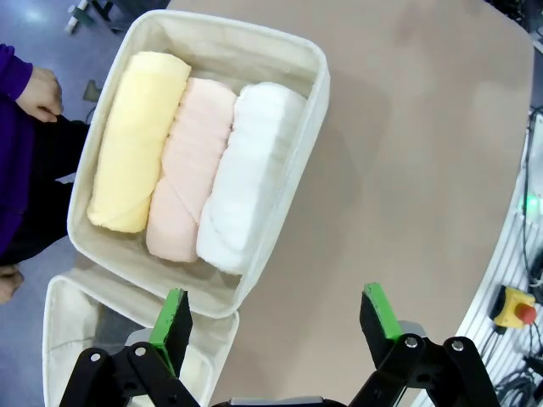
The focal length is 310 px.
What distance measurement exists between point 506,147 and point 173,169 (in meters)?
0.43

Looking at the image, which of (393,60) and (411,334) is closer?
(411,334)

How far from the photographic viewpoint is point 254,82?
1.190 ft

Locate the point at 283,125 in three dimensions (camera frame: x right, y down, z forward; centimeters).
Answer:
(1.3, -8.3, 29.9)

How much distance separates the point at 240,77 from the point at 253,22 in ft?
0.31

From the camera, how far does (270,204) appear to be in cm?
30.5

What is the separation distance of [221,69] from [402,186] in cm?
27.0

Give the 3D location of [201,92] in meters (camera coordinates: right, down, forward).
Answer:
(-0.076, -0.128, 0.317)

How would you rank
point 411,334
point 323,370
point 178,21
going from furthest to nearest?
point 323,370, point 178,21, point 411,334

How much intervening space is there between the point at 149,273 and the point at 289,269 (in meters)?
0.17

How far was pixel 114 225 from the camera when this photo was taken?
33.4 cm

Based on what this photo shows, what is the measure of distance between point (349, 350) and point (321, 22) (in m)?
0.45

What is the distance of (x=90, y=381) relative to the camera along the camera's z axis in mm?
75

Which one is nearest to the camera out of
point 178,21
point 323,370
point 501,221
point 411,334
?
point 411,334

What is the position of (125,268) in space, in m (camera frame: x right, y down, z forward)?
(-0.166, 0.068, 0.320)

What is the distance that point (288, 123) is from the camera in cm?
30.0

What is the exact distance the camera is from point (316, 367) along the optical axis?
40.1cm

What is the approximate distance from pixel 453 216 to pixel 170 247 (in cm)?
35.3

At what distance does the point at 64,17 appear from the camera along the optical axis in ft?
4.17

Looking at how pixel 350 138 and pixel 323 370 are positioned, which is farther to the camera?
pixel 323 370

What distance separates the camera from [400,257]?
366 millimetres

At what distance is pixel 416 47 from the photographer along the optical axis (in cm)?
33.5

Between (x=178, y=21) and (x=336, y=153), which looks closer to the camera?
(x=178, y=21)
